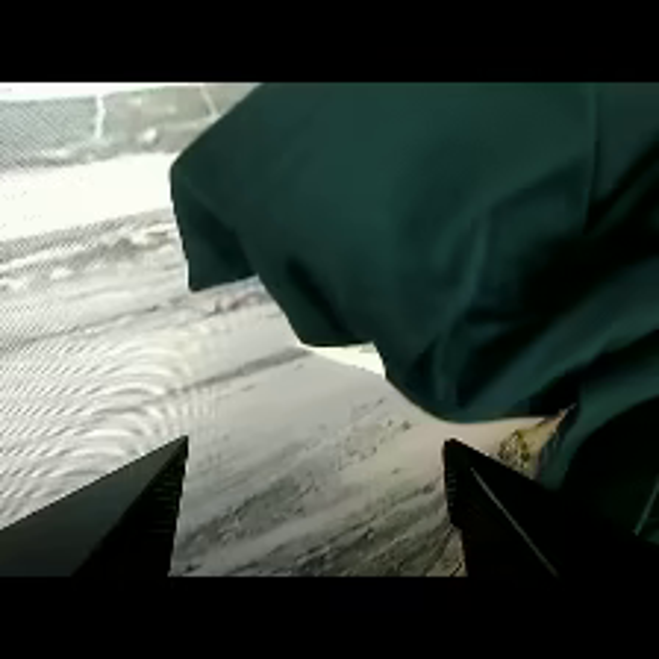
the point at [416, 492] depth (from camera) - 0.286 metres.
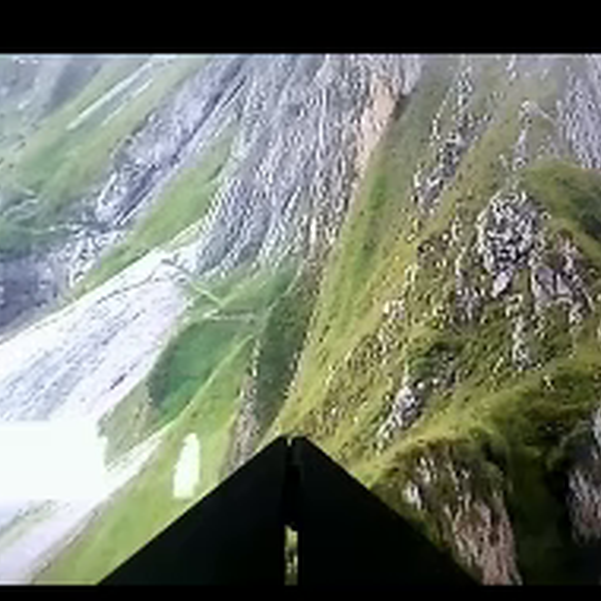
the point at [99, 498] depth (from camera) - 0.384 metres.
